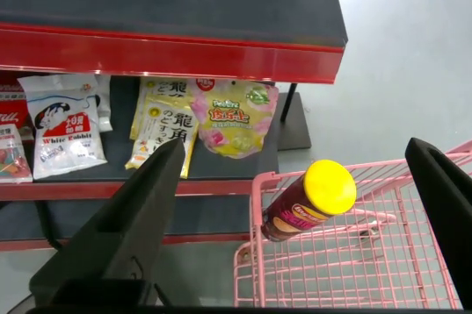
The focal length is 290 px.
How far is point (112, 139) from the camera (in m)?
0.637
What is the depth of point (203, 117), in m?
0.564
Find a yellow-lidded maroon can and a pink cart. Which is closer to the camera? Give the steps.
Yellow-lidded maroon can: at (318, 197), depth ~ 31.9 cm
Pink cart: at (365, 262), depth ~ 110.3 cm
Depths: 31.9 < 110.3
Closer to the camera: yellow-lidded maroon can
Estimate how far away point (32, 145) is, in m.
0.599
